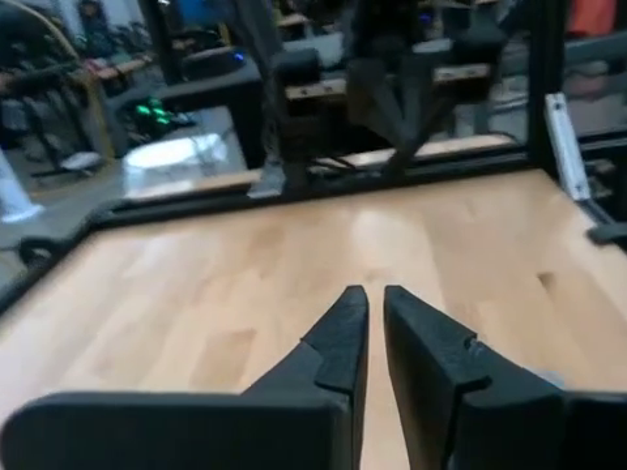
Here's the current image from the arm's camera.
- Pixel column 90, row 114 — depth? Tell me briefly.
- Looks like 4484mm.
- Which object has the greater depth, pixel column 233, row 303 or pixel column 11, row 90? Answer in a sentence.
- Pixel column 11, row 90, it's more distant.
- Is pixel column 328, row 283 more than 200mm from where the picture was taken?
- Yes
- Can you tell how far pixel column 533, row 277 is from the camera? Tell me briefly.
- Looks like 429mm.
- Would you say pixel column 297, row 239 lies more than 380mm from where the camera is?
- Yes
